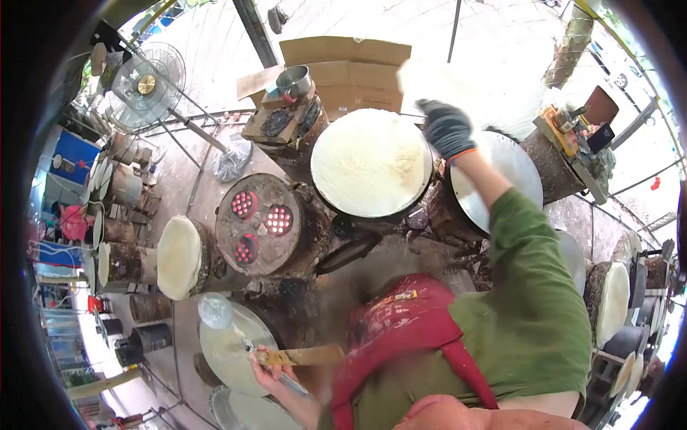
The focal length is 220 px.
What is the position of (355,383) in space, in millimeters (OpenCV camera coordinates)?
(-4, 215, 253)

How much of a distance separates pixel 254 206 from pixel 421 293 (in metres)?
0.621

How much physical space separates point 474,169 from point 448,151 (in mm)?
54

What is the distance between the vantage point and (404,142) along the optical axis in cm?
66.3

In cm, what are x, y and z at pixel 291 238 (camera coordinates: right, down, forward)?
(-21.5, 3.0, 68.1)

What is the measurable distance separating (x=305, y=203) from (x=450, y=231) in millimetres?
614

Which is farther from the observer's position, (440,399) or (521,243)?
(521,243)

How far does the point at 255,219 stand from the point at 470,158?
66.4 cm

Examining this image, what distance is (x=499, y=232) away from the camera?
330mm

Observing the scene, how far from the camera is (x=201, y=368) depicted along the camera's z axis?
998 mm

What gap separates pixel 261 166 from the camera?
1.573 m

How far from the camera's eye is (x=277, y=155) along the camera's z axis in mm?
859

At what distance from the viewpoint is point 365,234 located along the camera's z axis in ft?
3.789

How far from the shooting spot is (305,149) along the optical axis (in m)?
0.865

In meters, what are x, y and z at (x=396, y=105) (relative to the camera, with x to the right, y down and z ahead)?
(0.285, -0.927, 1.450)

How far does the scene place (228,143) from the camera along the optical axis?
1.560 meters

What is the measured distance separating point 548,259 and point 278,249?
2.288 ft

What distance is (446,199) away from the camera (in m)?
0.797

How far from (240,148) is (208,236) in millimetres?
1064
